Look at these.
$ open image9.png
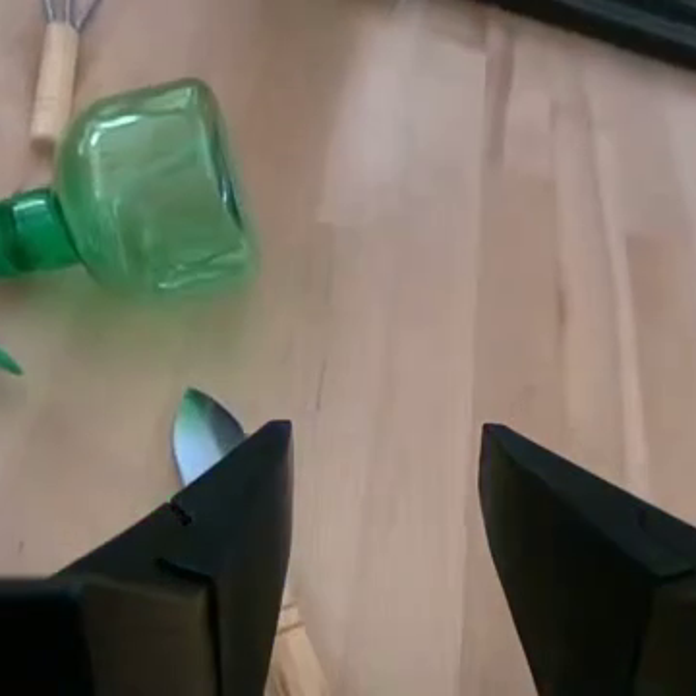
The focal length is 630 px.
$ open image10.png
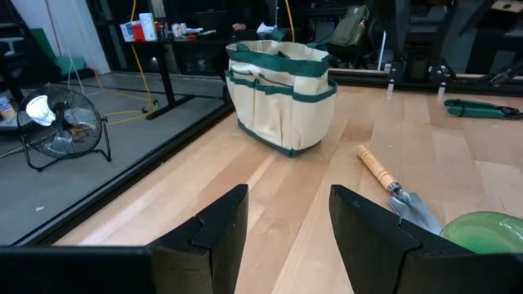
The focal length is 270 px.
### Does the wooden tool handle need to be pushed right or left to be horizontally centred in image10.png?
left

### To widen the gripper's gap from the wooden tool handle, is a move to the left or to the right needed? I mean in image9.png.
right

